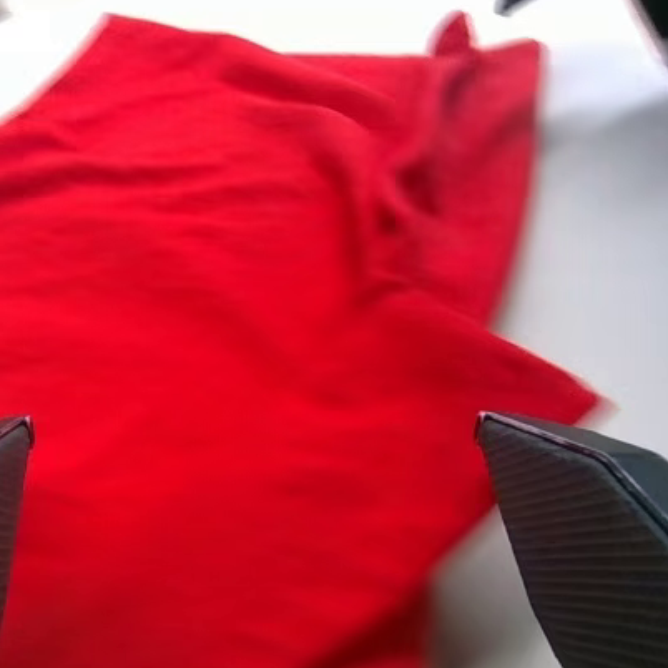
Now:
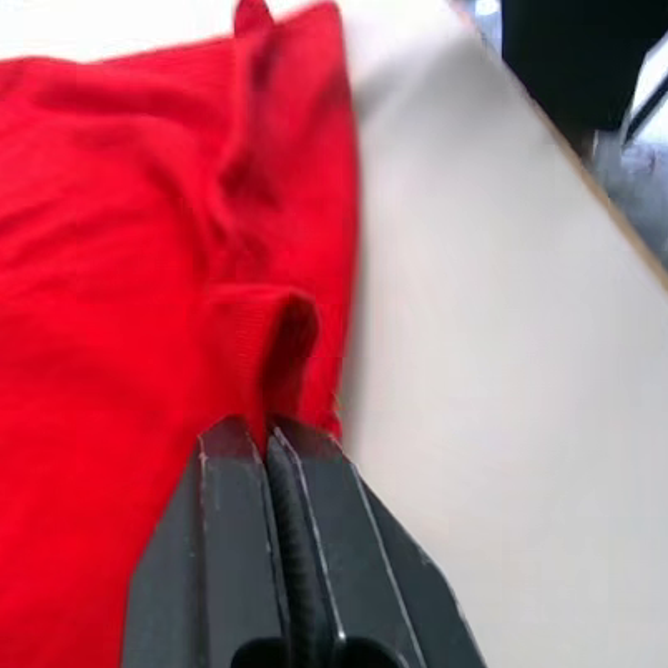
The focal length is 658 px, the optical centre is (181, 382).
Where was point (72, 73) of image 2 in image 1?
[261, 58]
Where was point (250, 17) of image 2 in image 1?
[450, 42]
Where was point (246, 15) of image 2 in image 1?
[447, 40]
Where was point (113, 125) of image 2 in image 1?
[293, 111]
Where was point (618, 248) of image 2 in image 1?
out of view
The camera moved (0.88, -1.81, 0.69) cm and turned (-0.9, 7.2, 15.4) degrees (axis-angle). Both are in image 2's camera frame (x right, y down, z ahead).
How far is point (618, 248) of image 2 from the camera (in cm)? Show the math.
In image 1: out of view, so can't triangulate
Depth by eye: about 18.7 cm
